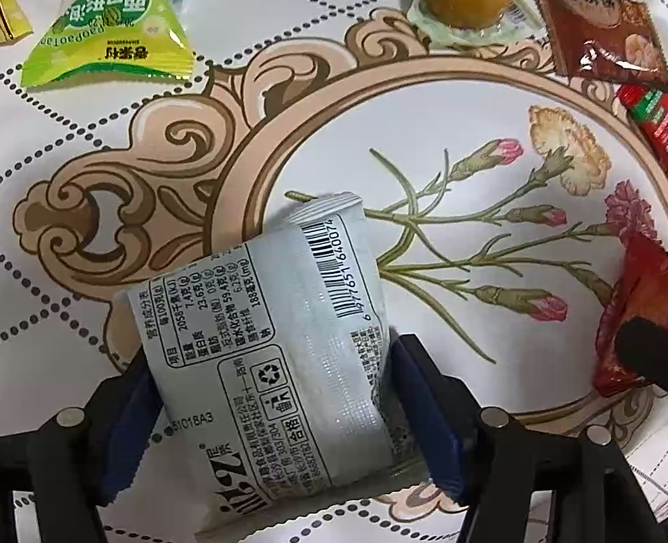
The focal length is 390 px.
How far away does the surface at (272, 68) sit from the point where this was shot? Answer in centimeters. Tell me briefly.
Answer:
The depth is 13.9 cm.
Can you estimate how far the surface at (491, 347) is from the surface at (120, 40)? Answer in centimeters. Tell me briefly.
Answer:
Straight line: 17.9 cm.
Tell me how far into the scene the surface at (307, 127) sits, measured from the camera. Answer in centimeters. Tell me briefly.
Answer:
13.9 cm, roughly.
I'm trying to figure out if the surface at (255, 75) or the surface at (24, 377) is closer to the camera. Which? Tell me briefly.
Answer:
Going with the surface at (24, 377).
